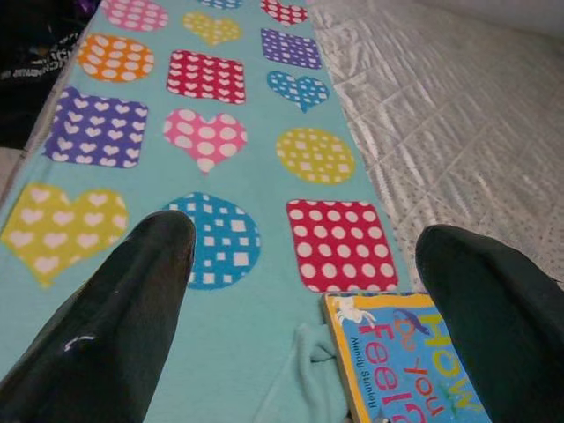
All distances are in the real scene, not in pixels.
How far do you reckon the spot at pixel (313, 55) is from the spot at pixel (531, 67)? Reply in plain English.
A straight line from the spot at pixel (313, 55) to the spot at pixel (531, 67) would be 87.0 cm long.

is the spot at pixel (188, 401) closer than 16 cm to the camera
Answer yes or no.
no

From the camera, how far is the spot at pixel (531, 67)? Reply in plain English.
The spot at pixel (531, 67) has a depth from the camera of 120.6 cm.

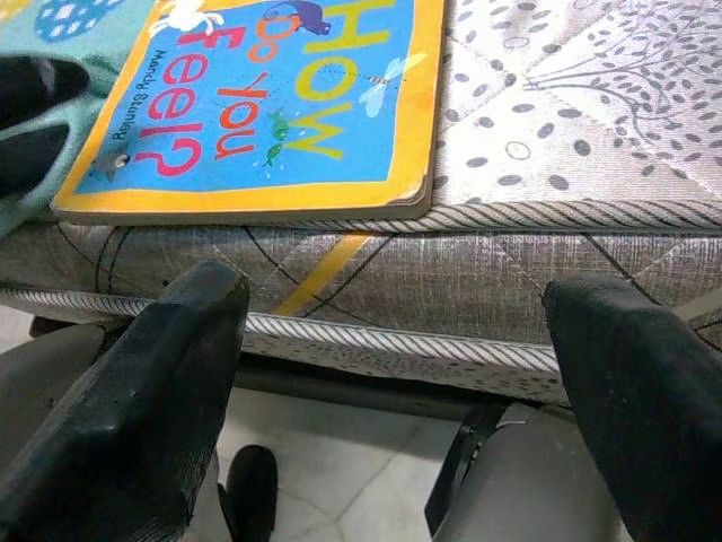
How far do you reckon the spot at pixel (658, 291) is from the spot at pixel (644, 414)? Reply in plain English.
A straight line from the spot at pixel (658, 291) to the spot at pixel (644, 414) would be 10.0 cm long.

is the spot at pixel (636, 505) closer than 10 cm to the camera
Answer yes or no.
yes

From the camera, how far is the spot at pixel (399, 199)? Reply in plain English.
The spot at pixel (399, 199) has a depth from the camera of 17.6 cm.

